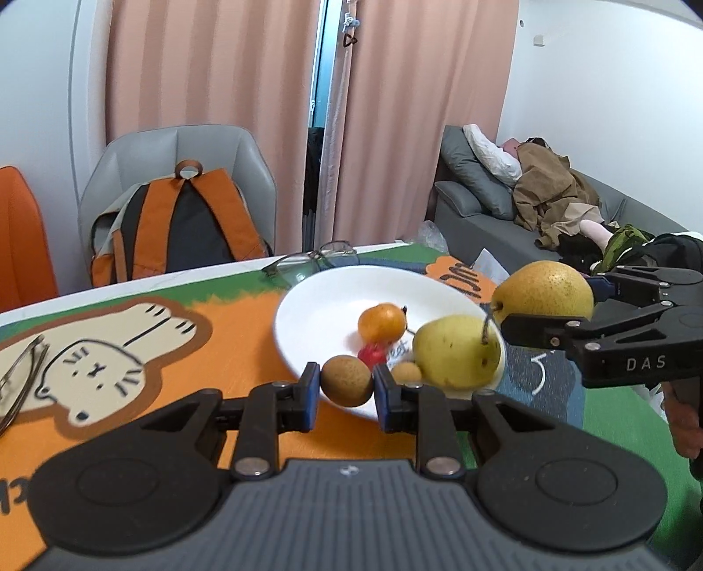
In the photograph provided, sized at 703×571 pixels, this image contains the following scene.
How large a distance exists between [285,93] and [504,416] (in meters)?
1.497

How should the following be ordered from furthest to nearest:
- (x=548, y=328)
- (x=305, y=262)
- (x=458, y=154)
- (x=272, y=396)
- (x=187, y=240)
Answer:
(x=458, y=154) > (x=187, y=240) > (x=305, y=262) > (x=548, y=328) > (x=272, y=396)

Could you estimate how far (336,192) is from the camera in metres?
1.616

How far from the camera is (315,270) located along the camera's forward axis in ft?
1.300

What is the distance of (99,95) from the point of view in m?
0.723

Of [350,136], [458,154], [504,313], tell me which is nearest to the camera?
[504,313]

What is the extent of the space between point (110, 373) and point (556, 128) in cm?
267.2

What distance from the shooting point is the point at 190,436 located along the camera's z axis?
0.065 metres

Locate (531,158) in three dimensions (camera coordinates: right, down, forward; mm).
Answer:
(1176, -861, 1716)

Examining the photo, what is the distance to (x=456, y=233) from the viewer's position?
6.142 ft

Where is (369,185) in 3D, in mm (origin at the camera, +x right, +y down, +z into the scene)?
(121, -582, 1699)

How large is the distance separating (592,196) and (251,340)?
2214 mm

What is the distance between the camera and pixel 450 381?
234 millimetres

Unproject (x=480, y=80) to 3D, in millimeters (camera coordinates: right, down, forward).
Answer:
(905, -1447, 1743)

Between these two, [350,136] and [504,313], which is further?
[350,136]

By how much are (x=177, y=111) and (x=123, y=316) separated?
3.781 feet

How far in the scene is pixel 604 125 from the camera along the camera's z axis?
57.81 inches

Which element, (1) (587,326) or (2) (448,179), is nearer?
(1) (587,326)

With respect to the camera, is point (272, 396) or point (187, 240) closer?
point (272, 396)

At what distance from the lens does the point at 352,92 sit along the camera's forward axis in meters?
1.339

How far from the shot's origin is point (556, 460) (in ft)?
0.171

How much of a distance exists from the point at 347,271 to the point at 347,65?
136.2 centimetres

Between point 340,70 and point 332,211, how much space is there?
0.730m
